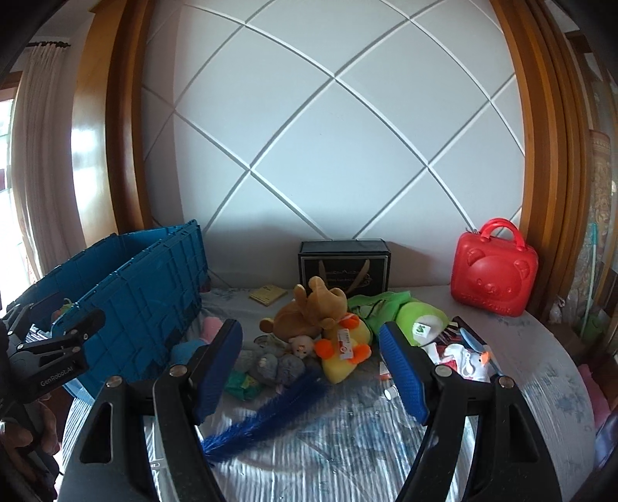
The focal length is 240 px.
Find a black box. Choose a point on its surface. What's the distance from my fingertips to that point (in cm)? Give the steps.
Where the fingertips would meet: at (310, 327), depth ~ 12.9 cm
Black box: at (357, 267), depth ~ 70.3 cm
Forward = object depth - fingertip depth = 70.3 - 12.9 = 57.4 cm
Right of the fingertips ~ 14.5 cm
Down from the fingertips ~ -1.9 cm
Distance = sqrt(forward**2 + right**2 + down**2) = sqrt(57.4**2 + 14.5**2 + (-1.9)**2) = 59.2 cm
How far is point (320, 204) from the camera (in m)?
0.775
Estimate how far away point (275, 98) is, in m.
0.638
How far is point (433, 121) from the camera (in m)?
0.615
